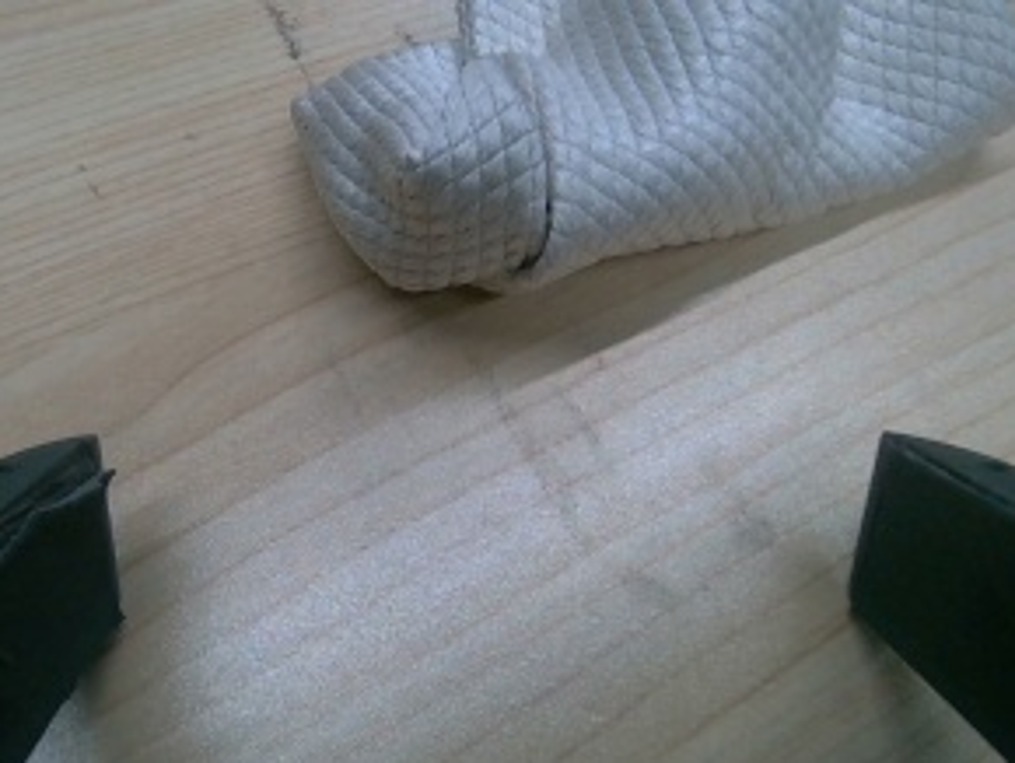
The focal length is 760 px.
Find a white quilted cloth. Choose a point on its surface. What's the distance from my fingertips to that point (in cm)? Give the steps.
Where the fingertips would meet: pixel (467, 470), depth ≈ 11.4 cm
White quilted cloth: pixel (617, 127), depth ≈ 10.2 cm
Ahead = object depth − fingertip depth = 10.2 − 11.4 = -1.2 cm
Right of the fingertips ≈ 1.9 cm
Down from the fingertips ≈ -4.7 cm
Straight-line distance = √(ahead² + right² + down²) = √((-1.2)² + 1.9² + (-4.7)²) = 5.2 cm
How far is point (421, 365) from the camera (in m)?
0.11
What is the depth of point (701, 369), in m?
0.11
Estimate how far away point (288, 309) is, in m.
0.12
